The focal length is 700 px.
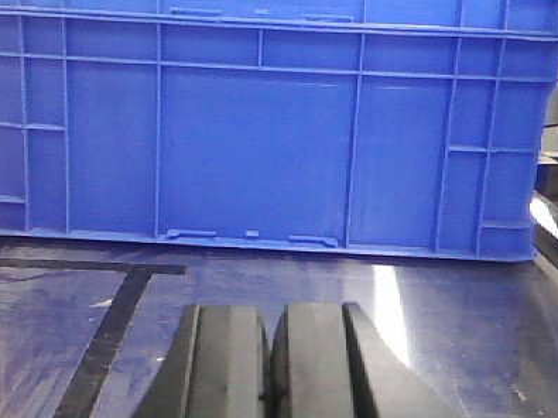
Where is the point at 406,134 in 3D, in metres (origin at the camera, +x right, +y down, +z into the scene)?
(0.091, -0.054, 0.500)

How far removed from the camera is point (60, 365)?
358 millimetres

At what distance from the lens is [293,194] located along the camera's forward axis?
512 mm

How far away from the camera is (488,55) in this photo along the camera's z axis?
0.486 metres

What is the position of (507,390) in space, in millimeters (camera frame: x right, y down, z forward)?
(114, 91, 359)

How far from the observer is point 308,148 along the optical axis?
0.503 metres

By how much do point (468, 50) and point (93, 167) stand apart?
0.916ft

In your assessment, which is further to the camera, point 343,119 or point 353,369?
point 343,119

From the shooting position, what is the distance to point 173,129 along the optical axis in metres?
0.497

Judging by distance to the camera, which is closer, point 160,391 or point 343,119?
point 160,391

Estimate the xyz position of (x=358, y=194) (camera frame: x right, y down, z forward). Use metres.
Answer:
(0.058, -0.011, 0.512)

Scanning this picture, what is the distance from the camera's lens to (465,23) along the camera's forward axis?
48.2 centimetres

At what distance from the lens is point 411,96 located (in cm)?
49.3

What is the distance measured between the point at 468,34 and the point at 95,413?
340 millimetres

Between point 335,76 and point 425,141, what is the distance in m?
0.081

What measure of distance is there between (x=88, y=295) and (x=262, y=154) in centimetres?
15.7

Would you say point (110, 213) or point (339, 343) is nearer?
point (339, 343)

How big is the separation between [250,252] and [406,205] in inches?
4.73

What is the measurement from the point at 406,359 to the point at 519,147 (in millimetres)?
203

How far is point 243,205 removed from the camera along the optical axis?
51.4 centimetres

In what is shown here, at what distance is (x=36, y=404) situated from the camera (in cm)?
32.3
